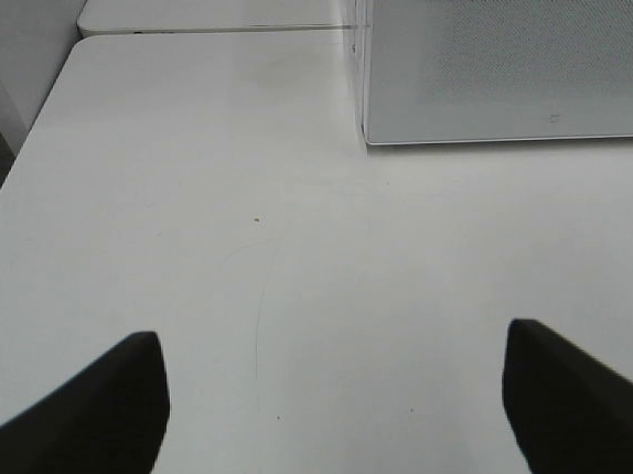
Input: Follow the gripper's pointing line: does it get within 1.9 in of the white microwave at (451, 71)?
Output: No.
